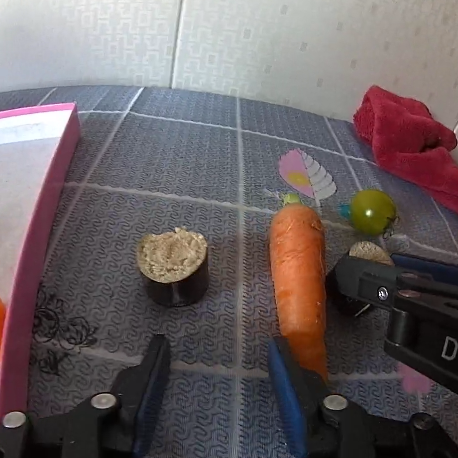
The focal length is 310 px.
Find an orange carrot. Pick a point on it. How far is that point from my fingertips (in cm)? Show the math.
Where the fingertips would meet: at (217, 342), depth: about 13.1 cm
Orange carrot: at (295, 228), depth: about 14.2 cm
Ahead = object depth - fingertip depth = 14.2 - 13.1 = 1.1 cm
Right of the fingertips: about 3.8 cm
Down from the fingertips: about -5.1 cm
Straight-line distance = sqrt(ahead^2 + right^2 + down^2) = sqrt(1.1^2 + 3.8^2 + (-5.1)^2) = 6.5 cm
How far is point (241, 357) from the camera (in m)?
0.133
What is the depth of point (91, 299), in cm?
13.6
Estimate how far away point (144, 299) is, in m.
0.142
